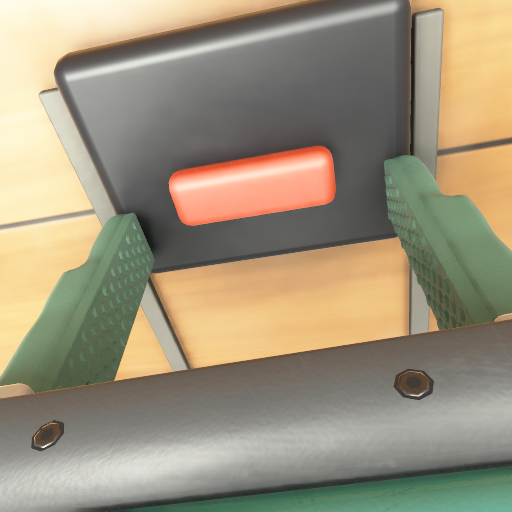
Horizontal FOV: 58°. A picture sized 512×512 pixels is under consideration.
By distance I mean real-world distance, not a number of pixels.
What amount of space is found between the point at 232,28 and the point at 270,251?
73mm

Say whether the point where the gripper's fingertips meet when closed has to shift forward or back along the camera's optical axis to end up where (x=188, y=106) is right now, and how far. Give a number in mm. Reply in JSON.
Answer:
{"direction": "back", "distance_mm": 21}

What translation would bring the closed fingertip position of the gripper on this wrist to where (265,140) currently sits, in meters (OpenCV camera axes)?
(0.001, -0.020, -0.014)

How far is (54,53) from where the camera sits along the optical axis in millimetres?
136

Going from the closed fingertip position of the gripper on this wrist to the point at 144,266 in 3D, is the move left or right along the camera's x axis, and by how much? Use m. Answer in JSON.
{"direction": "left", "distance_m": 0.038}

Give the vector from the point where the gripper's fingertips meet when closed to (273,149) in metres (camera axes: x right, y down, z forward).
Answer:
(0.004, -0.018, -0.013)

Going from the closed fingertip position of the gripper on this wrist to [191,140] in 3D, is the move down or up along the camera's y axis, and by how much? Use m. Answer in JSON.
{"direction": "up", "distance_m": 0.020}

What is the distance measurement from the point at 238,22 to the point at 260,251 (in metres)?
0.074

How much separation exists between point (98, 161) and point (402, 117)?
3.63 inches

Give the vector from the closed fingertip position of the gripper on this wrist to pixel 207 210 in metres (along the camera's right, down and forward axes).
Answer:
(-0.017, 0.000, -0.011)

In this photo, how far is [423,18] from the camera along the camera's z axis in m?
0.126

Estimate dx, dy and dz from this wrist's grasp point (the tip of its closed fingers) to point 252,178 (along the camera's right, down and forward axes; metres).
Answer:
(-0.003, -0.008, -0.018)

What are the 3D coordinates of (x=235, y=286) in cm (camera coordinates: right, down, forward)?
(-0.9, 1.3, 19.3)

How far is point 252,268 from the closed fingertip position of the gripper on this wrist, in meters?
0.040

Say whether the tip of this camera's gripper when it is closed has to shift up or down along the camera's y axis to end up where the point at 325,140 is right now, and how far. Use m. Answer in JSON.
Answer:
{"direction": "up", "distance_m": 0.020}

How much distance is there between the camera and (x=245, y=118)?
0.133 metres

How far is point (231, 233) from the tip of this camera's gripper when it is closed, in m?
0.014

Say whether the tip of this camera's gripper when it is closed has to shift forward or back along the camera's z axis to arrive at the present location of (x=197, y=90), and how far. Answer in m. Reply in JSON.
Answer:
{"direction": "back", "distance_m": 0.023}

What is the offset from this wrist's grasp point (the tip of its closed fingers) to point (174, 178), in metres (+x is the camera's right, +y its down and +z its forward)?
(-0.026, -0.009, -0.014)

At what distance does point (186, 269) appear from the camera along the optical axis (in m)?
0.187
